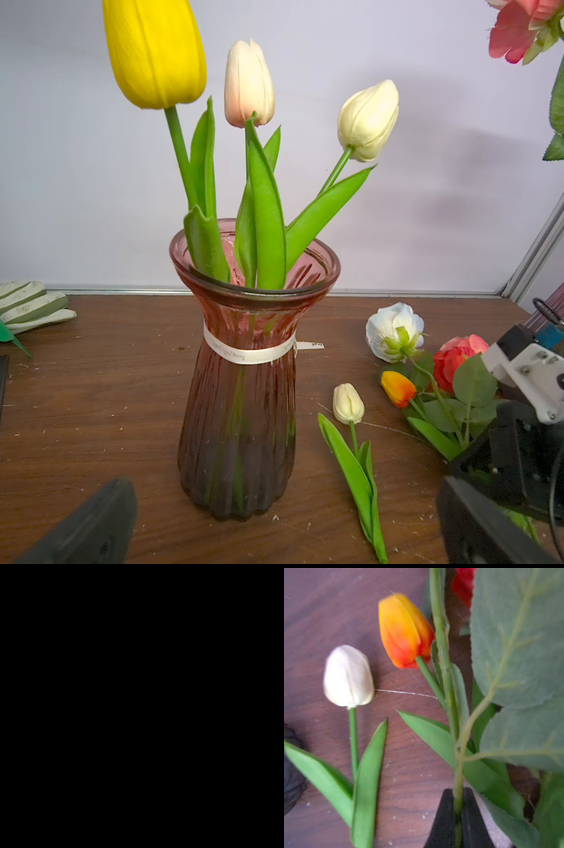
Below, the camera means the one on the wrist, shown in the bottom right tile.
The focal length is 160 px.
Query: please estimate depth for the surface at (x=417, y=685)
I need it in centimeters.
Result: Its depth is about 14.7 cm.
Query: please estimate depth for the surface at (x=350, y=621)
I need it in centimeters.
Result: Its depth is about 19.1 cm.
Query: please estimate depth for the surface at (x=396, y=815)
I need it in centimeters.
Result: Its depth is about 14.9 cm.
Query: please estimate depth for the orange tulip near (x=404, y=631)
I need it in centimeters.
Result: Its depth is about 10.5 cm.
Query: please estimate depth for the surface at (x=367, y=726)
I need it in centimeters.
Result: Its depth is about 17.0 cm.
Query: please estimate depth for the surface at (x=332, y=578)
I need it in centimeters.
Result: Its depth is about 20.7 cm.
